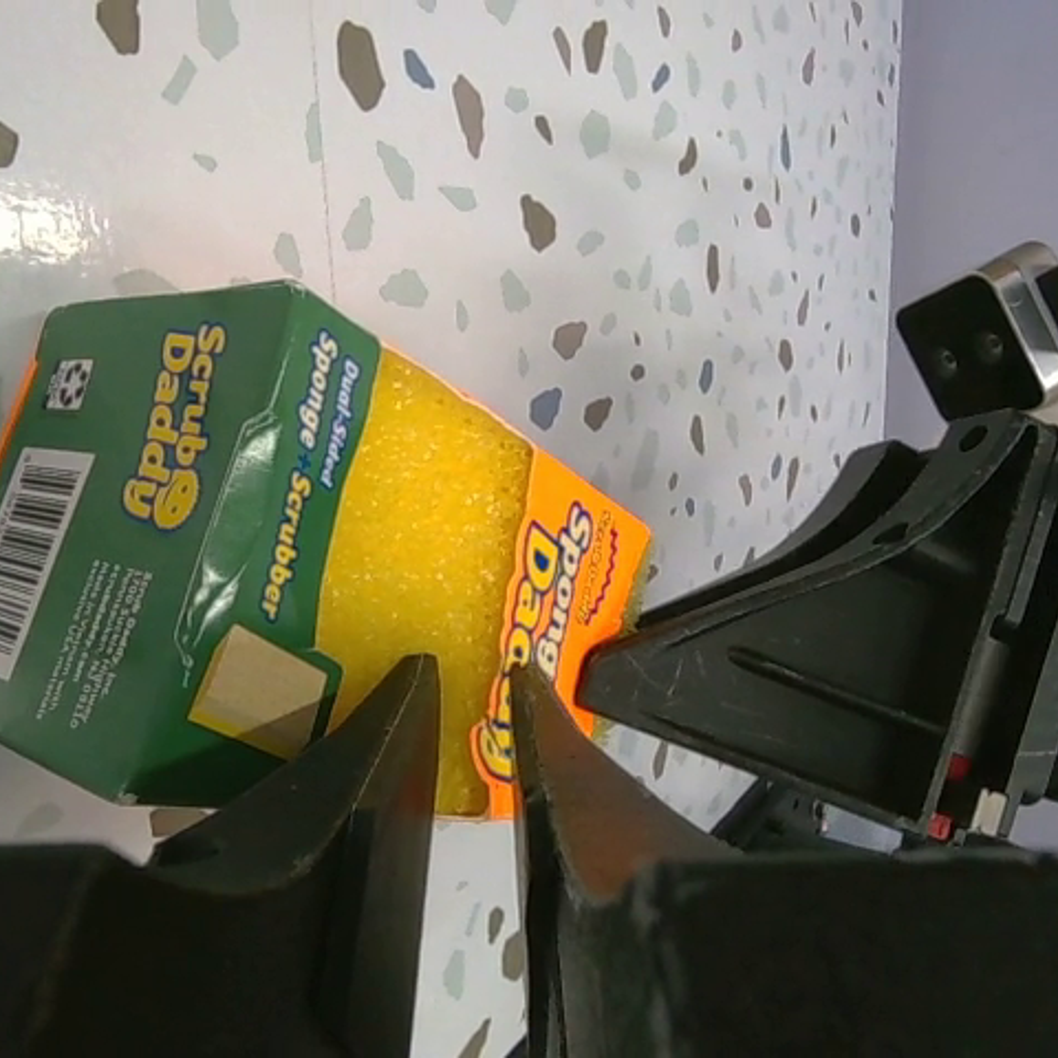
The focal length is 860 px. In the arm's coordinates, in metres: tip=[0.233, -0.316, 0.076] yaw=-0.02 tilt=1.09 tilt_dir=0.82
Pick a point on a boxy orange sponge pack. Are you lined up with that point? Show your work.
Boxy orange sponge pack: pixel (243, 508)
Spot straight below the gripper: (456, 674)
Gap right in the picture ≈ -0.043 m
Gap up in the picture ≈ 0.032 m
Picture right, in the arm's axes = (cos(yaw), sin(yaw)) = (cos(-0.02), sin(-0.02)) = (1.000, -0.020)
Picture up, in the arm's axes = (-sin(yaw), cos(yaw)) = (0.020, 1.000)
Move = gap right × picture right + gap up × picture up = -0.043 × (1.000, -0.020) + 0.032 × (0.020, 1.000) = (-0.042, 0.033) m
Target = tip + move = (0.233, -0.316) + (-0.042, 0.033) = (0.191, -0.283) m
Distance to move = √((-0.042)² + 0.033²) = 0.053 m
Lined up (within 0.02 m)? 0.053 ≥ 0.02, so no
